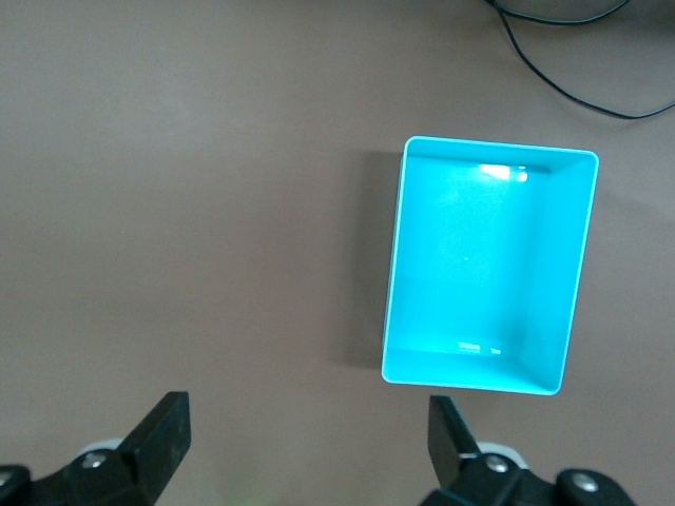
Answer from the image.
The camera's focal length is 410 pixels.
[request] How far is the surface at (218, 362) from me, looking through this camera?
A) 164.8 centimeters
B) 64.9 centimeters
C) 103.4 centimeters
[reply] B
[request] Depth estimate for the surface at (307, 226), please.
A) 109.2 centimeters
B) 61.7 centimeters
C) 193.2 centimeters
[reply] B
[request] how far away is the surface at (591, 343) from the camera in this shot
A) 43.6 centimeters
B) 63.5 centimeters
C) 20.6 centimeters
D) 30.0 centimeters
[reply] B
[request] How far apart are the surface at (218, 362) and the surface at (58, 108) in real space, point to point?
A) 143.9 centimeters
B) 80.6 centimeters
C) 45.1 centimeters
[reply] C
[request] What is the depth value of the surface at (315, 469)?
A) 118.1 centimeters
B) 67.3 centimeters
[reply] B
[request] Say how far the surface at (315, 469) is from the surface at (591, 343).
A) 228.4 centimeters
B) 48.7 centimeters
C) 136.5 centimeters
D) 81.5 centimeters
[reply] B
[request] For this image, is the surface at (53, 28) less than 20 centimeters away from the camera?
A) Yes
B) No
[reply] B
